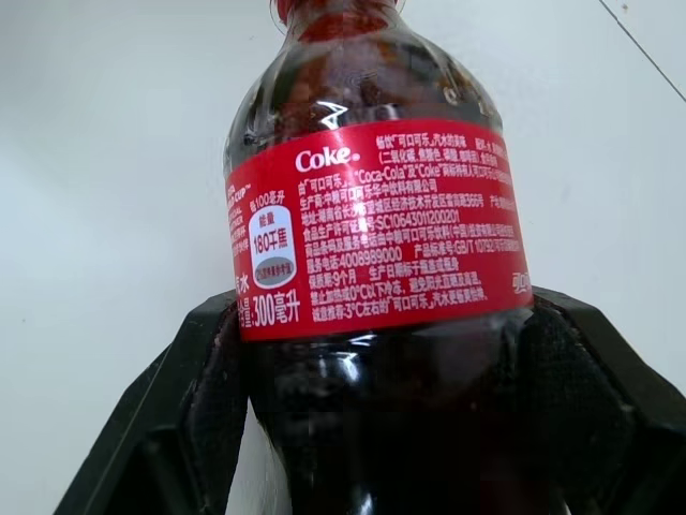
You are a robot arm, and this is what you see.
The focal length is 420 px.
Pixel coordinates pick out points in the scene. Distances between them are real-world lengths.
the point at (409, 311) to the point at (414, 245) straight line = 0.4 in
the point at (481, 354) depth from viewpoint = 2.6 in
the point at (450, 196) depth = 2.7 in
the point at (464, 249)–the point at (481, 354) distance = 0.7 in
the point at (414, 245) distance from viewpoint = 2.6 in
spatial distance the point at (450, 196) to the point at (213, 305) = 1.9 in
